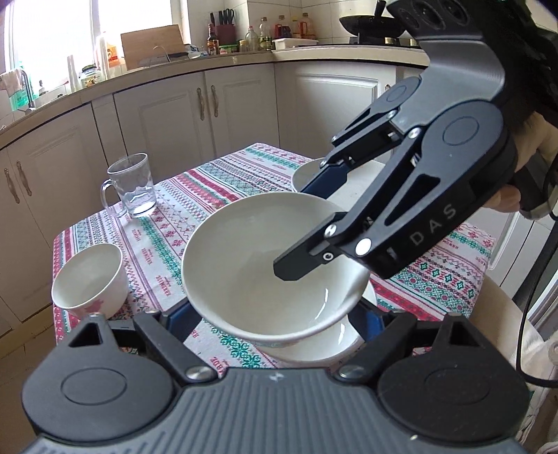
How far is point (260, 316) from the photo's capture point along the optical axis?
161 mm

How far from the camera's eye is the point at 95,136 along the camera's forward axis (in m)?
0.729

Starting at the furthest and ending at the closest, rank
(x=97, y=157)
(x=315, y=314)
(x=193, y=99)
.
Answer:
(x=193, y=99)
(x=97, y=157)
(x=315, y=314)

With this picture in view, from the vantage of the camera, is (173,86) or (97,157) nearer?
(97,157)

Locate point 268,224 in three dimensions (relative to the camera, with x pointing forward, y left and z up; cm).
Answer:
(19.1, 0.6, 0.8)

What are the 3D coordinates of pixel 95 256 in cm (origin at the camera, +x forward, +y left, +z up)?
(28.4, 24.1, -2.8)

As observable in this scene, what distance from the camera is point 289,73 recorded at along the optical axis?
3.412ft

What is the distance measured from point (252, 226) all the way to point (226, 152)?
3.481 ft

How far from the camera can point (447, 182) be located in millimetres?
71

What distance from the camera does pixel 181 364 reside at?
6.1 cm

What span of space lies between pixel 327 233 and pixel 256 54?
1.167 meters

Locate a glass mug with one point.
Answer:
[134, 186]

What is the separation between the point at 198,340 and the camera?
236mm

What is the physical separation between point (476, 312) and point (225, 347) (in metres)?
0.351

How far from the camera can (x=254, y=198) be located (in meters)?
0.187

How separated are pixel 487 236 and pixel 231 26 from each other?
64.08 inches

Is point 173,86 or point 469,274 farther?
point 173,86

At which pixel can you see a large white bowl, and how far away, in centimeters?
(251, 272), 17.9 centimeters

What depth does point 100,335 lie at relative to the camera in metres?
0.071
